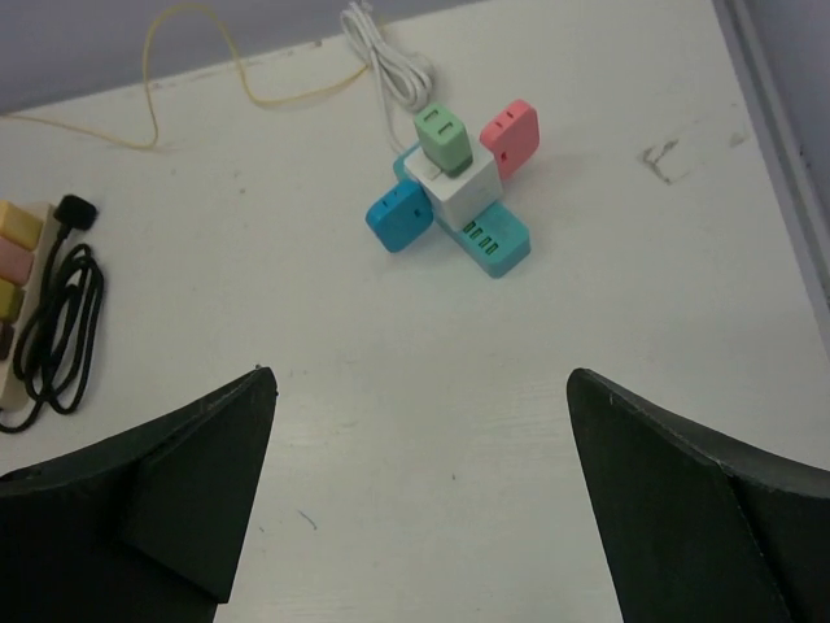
Question: Determine the left-right offset of the green plug from the fingertips.
Answer: 0.6in to the right

Question: How far is the white adapter block at [459, 197] beyond where the jaws currently end, along the gripper axis?
Answer: ~10.6in

Question: How far forward must the end effector still travel before its fingertips come level with the green plug?
Answer: ~10.7in

Question: What left-right shift would put the TCP in line with the white adapter block at [459, 197]?
Answer: 1.2in to the right

